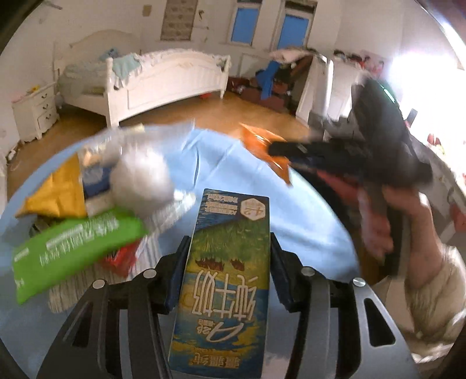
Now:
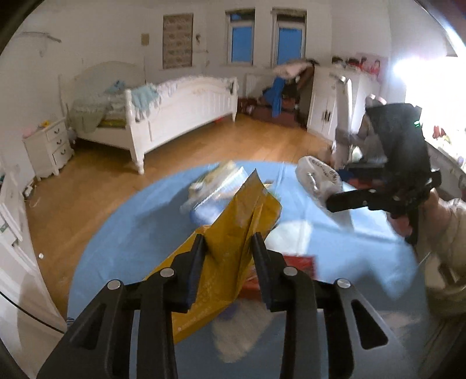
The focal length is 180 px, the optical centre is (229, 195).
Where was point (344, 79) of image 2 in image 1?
[326, 59]
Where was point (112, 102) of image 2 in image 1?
[97, 70]
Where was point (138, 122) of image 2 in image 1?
[117, 89]
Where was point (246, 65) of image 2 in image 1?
[245, 46]
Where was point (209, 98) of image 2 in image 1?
[197, 73]
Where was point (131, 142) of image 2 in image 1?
[107, 109]
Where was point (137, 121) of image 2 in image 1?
[115, 89]
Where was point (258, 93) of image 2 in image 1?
[251, 74]
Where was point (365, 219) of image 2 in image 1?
[290, 205]
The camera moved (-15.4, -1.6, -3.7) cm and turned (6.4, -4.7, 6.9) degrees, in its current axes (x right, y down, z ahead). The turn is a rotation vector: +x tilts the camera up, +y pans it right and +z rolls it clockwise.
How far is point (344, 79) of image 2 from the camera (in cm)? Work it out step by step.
Same point in image 1: (326, 59)
Lens distortion: too large to triangulate
Estimated depth: about 56.2 cm
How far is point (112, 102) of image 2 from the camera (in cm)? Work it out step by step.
Same point in image 1: (97, 70)
Lens distortion: too large to triangulate
Estimated depth: about 129.3 cm
